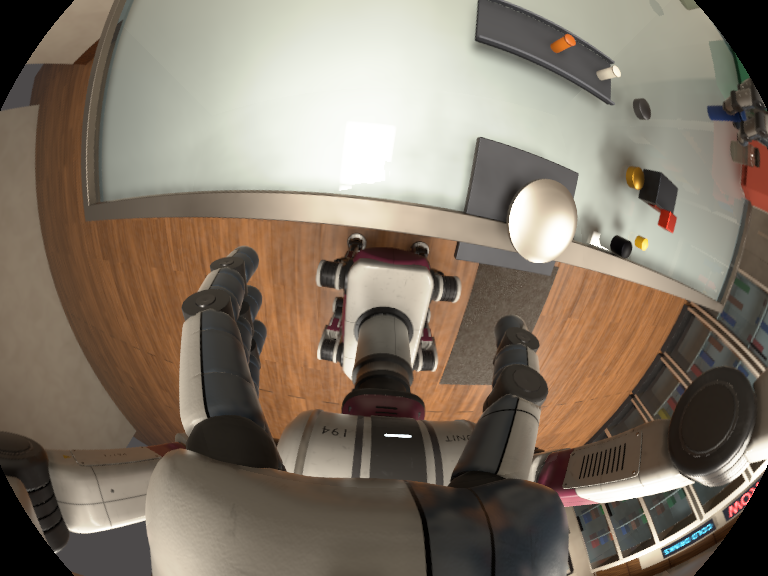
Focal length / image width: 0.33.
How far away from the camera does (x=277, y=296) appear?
4.664 feet

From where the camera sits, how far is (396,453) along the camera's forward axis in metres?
0.264

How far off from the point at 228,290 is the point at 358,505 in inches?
3.20

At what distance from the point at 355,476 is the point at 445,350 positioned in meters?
1.429

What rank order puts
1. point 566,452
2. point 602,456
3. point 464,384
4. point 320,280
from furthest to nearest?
1. point 464,384
2. point 320,280
3. point 566,452
4. point 602,456

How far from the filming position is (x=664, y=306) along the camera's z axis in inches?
56.65

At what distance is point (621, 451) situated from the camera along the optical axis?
143 mm

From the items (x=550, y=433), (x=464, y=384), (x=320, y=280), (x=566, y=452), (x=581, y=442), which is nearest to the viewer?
(x=566, y=452)

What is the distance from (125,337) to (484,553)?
10.848ft

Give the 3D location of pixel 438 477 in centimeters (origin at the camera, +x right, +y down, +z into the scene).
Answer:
(6.5, 22.5, 24.0)

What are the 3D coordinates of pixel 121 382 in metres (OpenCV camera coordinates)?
(-3.932, 1.415, 2.154)

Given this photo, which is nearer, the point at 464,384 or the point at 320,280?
the point at 320,280

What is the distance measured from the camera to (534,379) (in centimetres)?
8.3

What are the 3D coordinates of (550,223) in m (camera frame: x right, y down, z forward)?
(0.208, -0.080, 0.264)

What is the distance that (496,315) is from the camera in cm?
145.2

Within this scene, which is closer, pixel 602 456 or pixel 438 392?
pixel 602 456

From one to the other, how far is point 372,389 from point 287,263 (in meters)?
1.034

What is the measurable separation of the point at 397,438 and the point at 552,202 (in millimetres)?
354

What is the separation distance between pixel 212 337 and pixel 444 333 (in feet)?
5.083

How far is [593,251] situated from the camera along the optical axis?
332 mm

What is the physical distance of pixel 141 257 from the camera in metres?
1.298

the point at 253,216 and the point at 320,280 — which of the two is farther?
the point at 320,280

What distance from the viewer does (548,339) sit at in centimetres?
155.6
